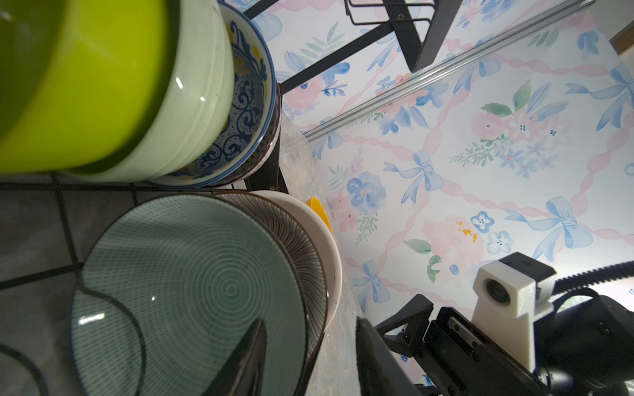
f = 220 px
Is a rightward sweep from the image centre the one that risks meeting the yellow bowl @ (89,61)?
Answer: no
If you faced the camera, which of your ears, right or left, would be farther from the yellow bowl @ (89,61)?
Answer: left
